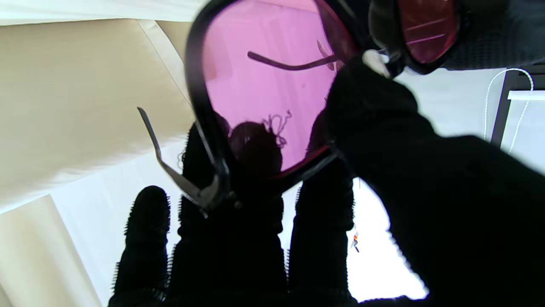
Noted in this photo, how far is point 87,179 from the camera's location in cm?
34.4

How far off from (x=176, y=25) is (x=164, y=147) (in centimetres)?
23.2

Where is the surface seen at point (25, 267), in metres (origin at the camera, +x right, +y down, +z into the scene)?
(-0.321, 0.154, 0.305)

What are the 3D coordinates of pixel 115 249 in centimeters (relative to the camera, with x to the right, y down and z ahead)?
(-23.9, 15.5, 37.3)

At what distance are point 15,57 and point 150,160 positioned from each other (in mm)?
214

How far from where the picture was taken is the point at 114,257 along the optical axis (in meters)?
0.37

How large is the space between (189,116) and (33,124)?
0.705 ft

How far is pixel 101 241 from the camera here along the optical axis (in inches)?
14.16

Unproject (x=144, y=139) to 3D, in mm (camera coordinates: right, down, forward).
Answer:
(-200, -23, 390)

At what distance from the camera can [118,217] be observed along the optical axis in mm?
374

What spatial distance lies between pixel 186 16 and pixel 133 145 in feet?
0.88

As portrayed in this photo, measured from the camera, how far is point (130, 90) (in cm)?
37.8

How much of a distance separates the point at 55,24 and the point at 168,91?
0.553 ft

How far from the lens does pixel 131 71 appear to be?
37.9 centimetres

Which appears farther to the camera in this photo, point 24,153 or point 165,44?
point 165,44

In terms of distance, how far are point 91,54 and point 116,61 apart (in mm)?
32

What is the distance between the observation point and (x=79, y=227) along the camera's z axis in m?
0.34

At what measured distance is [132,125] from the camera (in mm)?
378

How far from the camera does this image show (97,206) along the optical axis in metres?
0.35

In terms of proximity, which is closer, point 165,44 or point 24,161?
point 24,161
